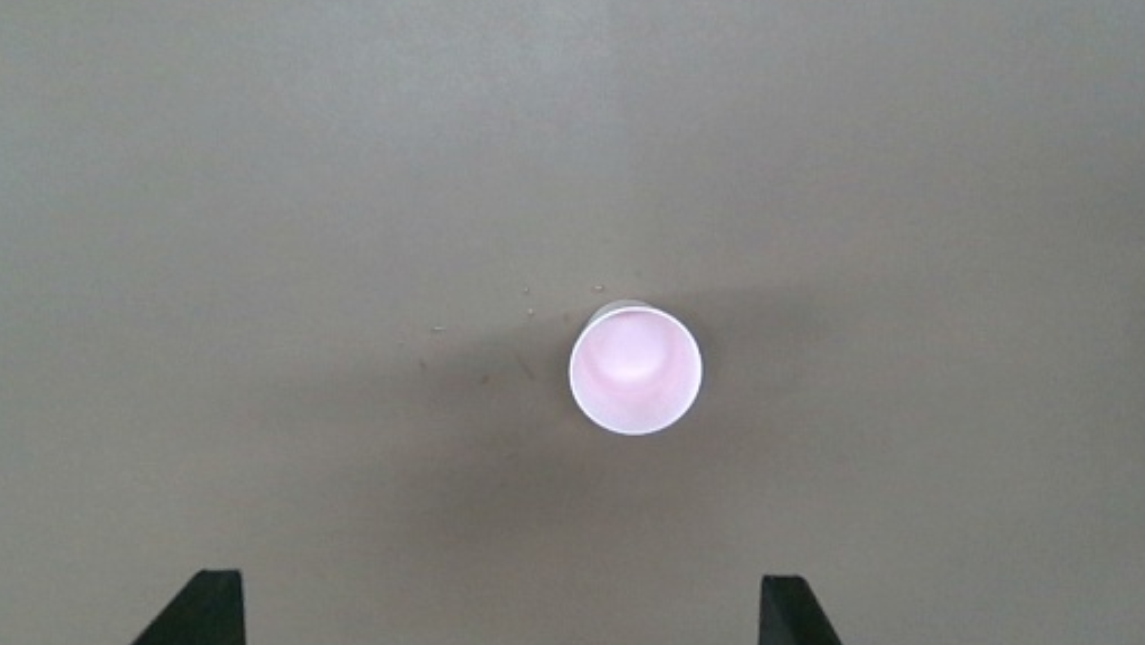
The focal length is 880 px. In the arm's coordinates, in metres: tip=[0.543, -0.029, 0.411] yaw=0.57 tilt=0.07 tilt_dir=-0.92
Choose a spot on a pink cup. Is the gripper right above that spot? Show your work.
Pink cup: pixel (636, 368)
Going straight down, the gripper lands at: (543, 260)
Error right in the picture ≈ 0.061 m
Error up in the picture ≈ -0.074 m
Picture right, in the arm's axes = (cos(yaw), sin(yaw)) = (cos(0.57), sin(0.57)) = (0.842, 0.540)
Picture up, in the arm's axes = (-sin(yaw), cos(yaw)) = (-0.540, 0.842)
Move = error right * picture right + error up * picture up = 0.061 * (0.842, 0.540) + (-0.074) * (-0.540, 0.842) = (0.091, -0.029) m
New position = tip + move = (0.543, -0.029) + (0.091, -0.029) = (0.634, -0.058) m
Distance to move = sqrt(0.091^2 + (-0.029)^2) = 0.096 m
Lined up (within 0.02 m)? 0.096 >= 0.02, so no
